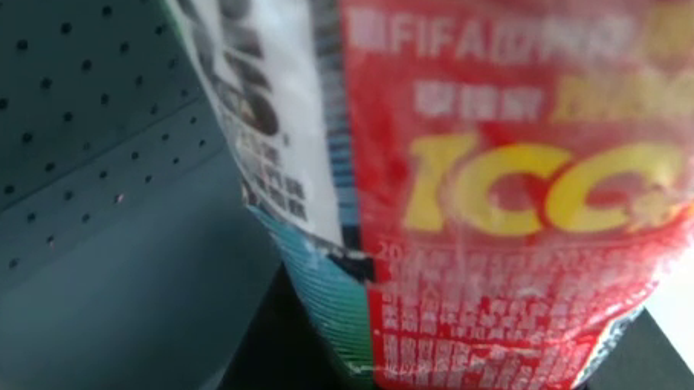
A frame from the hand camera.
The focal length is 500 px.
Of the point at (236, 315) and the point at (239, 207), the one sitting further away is the point at (239, 207).
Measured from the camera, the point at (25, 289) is 0.343 m away.
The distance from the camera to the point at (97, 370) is 0.306 m.
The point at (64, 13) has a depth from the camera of 0.296 m.
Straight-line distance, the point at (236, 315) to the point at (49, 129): 0.161 m.
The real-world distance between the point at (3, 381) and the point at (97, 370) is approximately 0.049 m.
